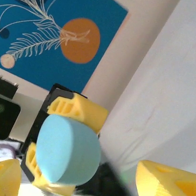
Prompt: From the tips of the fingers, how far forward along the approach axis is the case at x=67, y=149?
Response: 20 mm.

